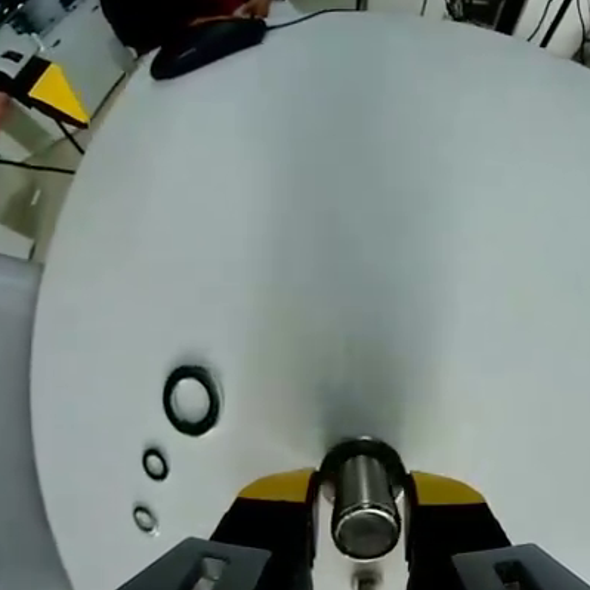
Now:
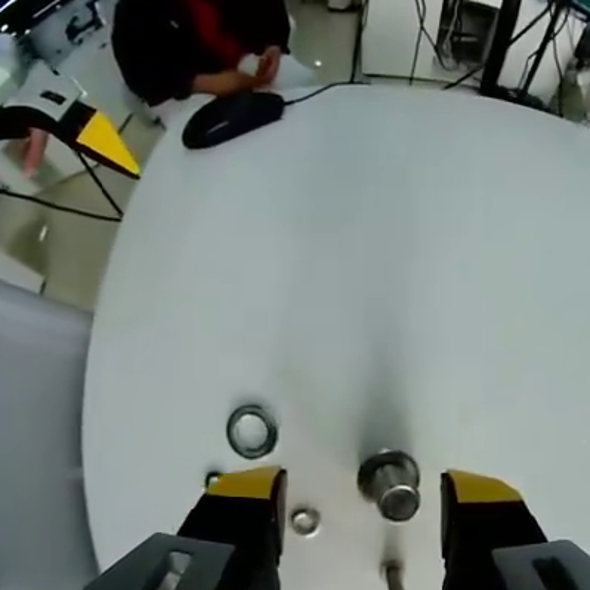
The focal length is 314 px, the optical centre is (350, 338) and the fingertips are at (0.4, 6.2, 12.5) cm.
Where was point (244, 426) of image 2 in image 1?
[184, 394]
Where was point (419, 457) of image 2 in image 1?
[402, 447]
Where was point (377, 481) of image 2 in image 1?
[346, 478]
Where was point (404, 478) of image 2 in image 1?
[378, 487]
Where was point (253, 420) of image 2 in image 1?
[194, 387]
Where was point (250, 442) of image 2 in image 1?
[190, 414]
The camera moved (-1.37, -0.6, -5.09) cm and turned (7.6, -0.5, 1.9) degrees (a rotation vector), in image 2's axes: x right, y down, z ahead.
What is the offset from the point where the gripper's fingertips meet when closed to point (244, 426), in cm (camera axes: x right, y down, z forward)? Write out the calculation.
Match in image 1: (184, 394)
Lens distortion: too large to triangulate
Depth by eye ≈ 19.1 cm
Right of the camera ≈ -6.9 cm
Down from the camera ≈ 5.7 cm
From the fingertips = (right, down, depth) - fingertips = (-6.9, 5.7, 19.1) - (0.4, 6.2, 12.5) = (-7.3, -0.5, 6.6) cm
Would closing now pinch that exact spot? no
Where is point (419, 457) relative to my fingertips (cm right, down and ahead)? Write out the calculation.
Match in image 1: (402, 447)
Lens distortion: too large to triangulate
Depth by eye ≈ 18.3 cm
Right of the camera ≈ 4.3 cm
Down from the camera ≈ 7.4 cm
From the fingertips = (right, down, depth) - fingertips = (4.3, 7.4, 18.3) - (0.4, 6.2, 12.5) = (3.9, 1.2, 5.8) cm
Would closing now pinch that exact spot? no
